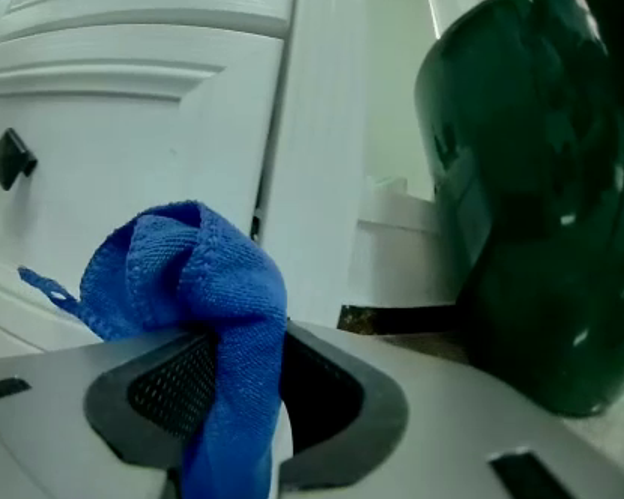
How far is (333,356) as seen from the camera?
0.08m

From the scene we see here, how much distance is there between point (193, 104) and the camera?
0.297 ft

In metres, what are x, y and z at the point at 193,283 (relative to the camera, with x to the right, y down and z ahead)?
(-0.043, 0.014, 0.077)

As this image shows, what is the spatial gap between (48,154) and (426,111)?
2.216 ft

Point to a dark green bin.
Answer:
(567, 191)

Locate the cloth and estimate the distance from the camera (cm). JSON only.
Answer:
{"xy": [200, 296], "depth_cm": 7.8}

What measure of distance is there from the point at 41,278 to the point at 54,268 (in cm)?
1.6

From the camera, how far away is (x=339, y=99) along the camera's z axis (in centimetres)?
11.2

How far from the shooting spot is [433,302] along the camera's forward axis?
80.7 centimetres

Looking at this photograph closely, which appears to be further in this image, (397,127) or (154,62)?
(397,127)

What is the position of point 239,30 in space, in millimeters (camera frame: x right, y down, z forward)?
(-34, -126, 90)

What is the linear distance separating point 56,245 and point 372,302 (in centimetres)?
74.0

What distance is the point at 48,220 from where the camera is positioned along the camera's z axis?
76 millimetres

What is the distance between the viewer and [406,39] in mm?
874

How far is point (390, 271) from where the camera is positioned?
2.384 ft

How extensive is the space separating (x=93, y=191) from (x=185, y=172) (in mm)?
57

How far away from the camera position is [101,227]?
8.9 cm

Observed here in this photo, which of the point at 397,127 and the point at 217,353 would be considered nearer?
the point at 217,353
